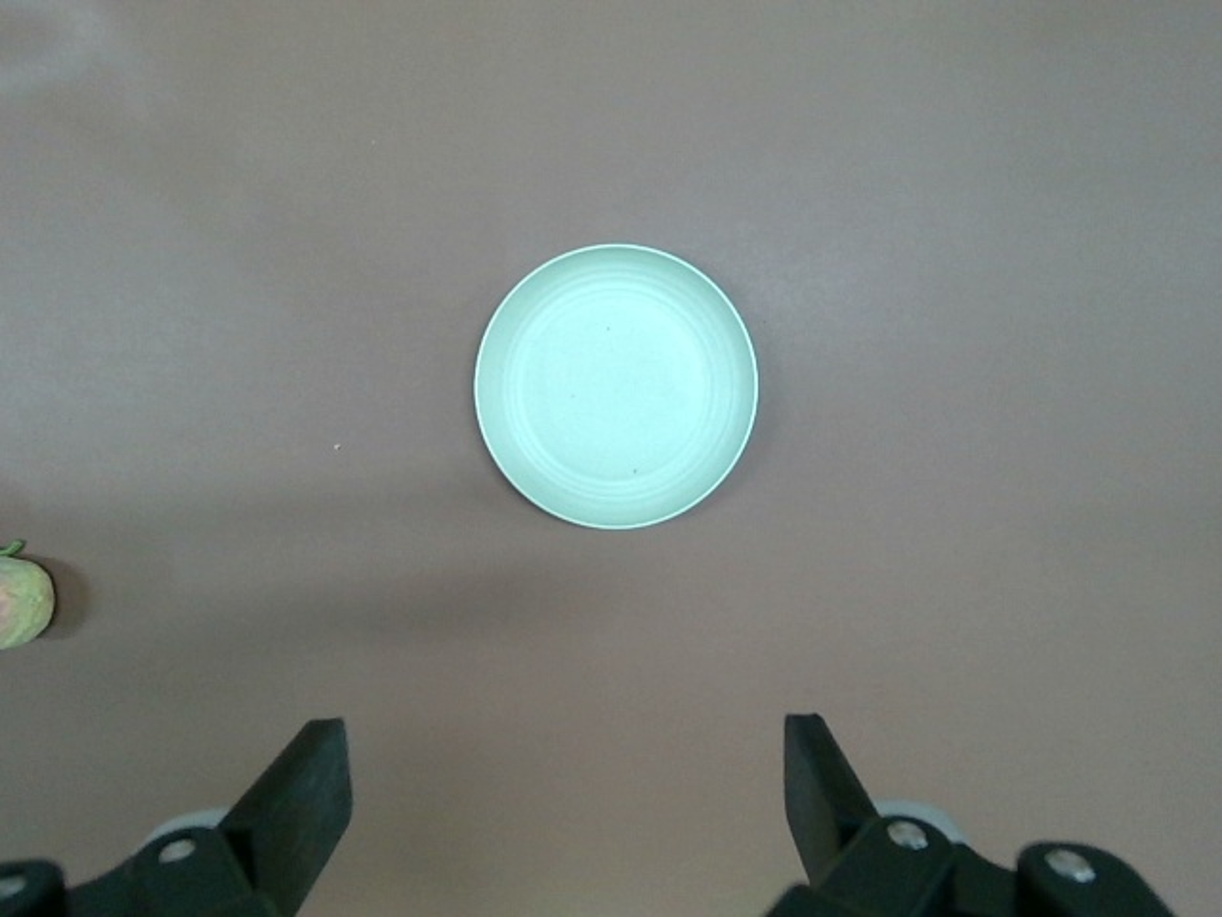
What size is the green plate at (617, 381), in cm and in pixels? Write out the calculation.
Real size ≈ 22.7 cm
Edge pixels: (616, 245), (616, 528)
Apparent size = 528 - 245 = 283 px
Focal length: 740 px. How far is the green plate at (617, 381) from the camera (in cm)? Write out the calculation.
Depth = focal length × real size / apparent size = 740 × 22.7 / 283 = 59.4 cm
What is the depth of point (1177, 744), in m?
0.643
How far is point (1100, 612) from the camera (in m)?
0.631
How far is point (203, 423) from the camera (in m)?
0.617
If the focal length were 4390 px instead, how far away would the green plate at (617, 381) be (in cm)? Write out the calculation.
Depth = focal length × real size / apparent size = 4390 × 22.7 / 283 = 352.1 cm
